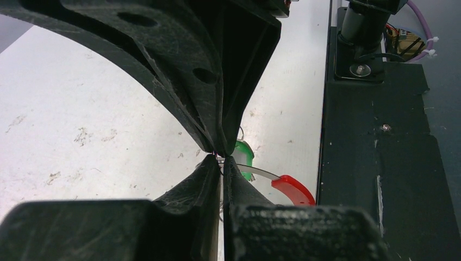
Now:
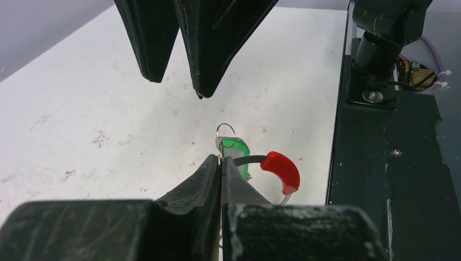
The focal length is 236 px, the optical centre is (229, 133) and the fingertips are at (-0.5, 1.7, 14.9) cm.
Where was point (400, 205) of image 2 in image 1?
[390, 180]
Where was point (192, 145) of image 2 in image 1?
[178, 135]
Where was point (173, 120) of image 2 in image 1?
[157, 111]
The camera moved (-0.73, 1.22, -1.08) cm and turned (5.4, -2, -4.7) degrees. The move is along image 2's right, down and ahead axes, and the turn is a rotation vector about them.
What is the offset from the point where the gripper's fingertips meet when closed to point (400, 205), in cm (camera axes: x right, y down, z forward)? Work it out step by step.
Same point in image 1: (390, 180)
Lens distortion: small
Corrected for the turn = (390, 180) rotated by (-5.4, 2, 4.7) degrees = (401, 219)
Disparity in y = 219 - 205 = 14 px
Pixels from centre = 219 - 133 = 86 px
Depth = (focal length × move down - pixels from centre × move ahead) / disparity = (236 × 1.22 - 86 × (-1.08)) / 14 = (287.92 - (-92.88)) / 14 = 380.8 / 14 = 27.2 cm
Right of the camera ≈ 20.1 cm
Down from the camera ≈ 8.4 cm
From the fingertips = (right, down, depth) - fingertips = (20.1, 8.4, 27.2) - (-0.5, 1.7, 14.9) = (20.6, 6.7, 12.3) cm
Is that point where the fingertips would close? no
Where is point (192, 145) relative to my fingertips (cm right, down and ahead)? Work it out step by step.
Same point in image 1: (178, 135)
Lens distortion: small
Corrected for the turn = (178, 135) rotated by (-5.4, 2, 4.7) degrees = (185, 153)
Disparity in y = 153 - 145 = 8 px, too small to triangulate
Depth ≈ 35.3 cm
Right of the camera = (x - centre x) × depth / focal length = (192 - 229) × 35.3 / 236 = -5.5 cm
Down from the camera = (y - centre y) × depth / focal length = (145 - 133) × 35.3 / 236 = 1.8 cm
From the fingertips = (right, down, depth) - fingertips = (-5.5, 1.8, 35.3) - (-0.5, 1.7, 14.9) = (-5.0, 0.1, 20.4) cm
Is that point where the fingertips would close? no
